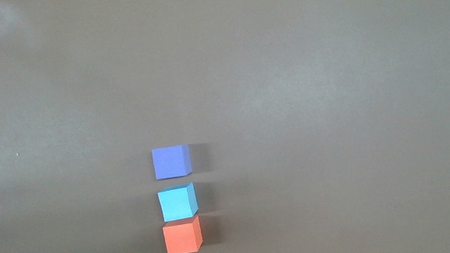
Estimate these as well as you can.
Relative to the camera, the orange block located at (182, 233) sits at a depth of 23.8 inches.
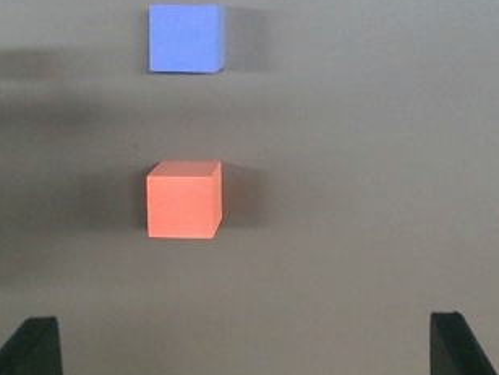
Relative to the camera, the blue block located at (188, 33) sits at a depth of 22.1 inches.
